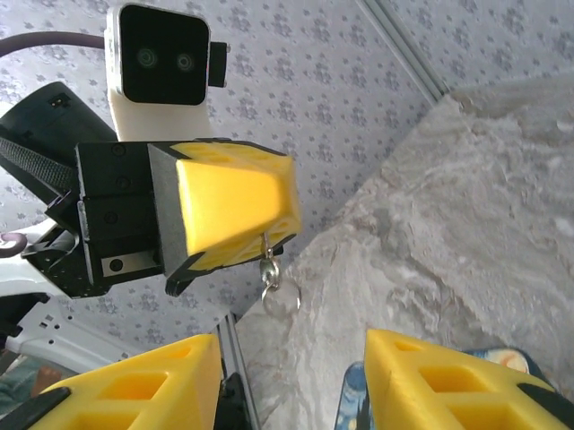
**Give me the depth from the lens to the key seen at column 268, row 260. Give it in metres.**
0.135 metres

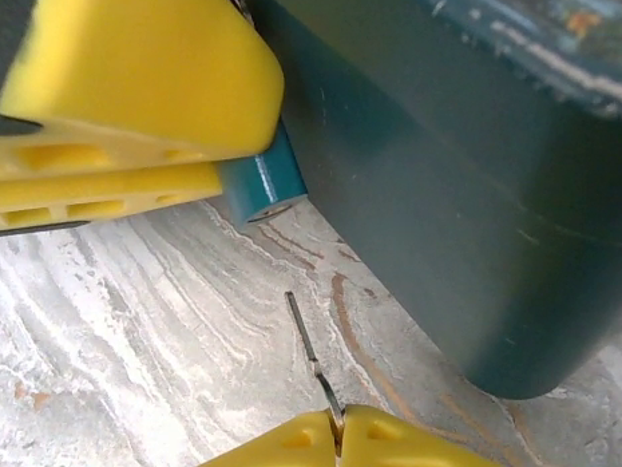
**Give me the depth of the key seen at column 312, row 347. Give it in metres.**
0.130 metres

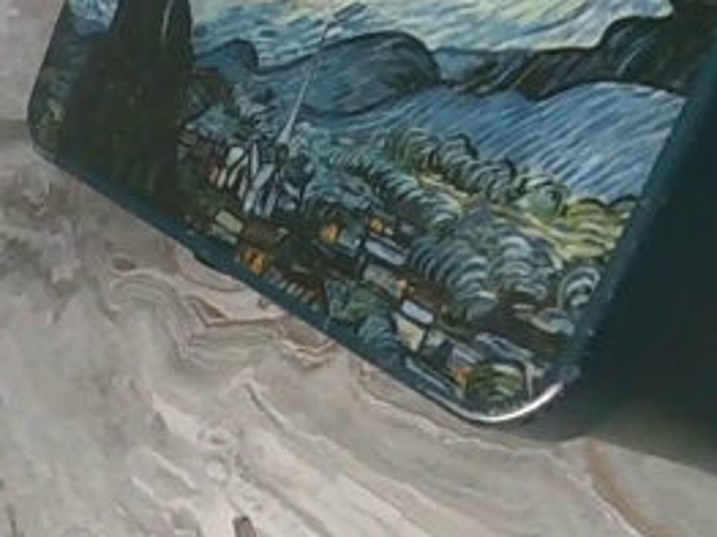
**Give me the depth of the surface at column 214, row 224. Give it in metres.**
0.196 metres

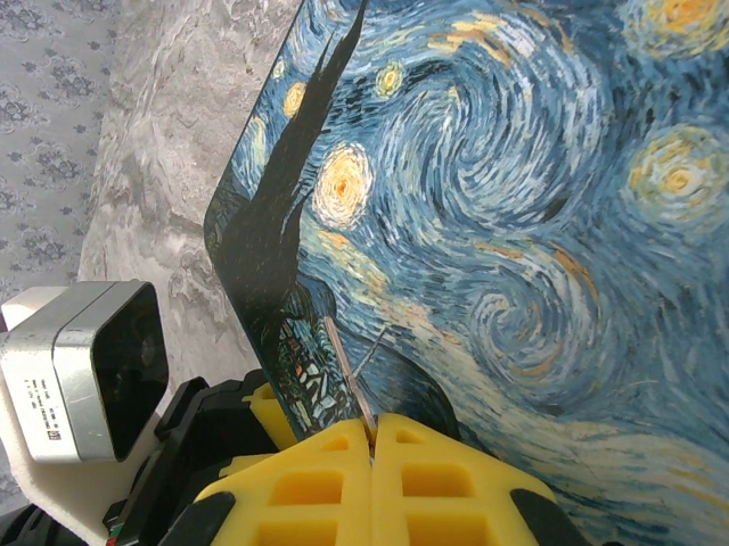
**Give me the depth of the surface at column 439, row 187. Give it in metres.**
0.095 metres

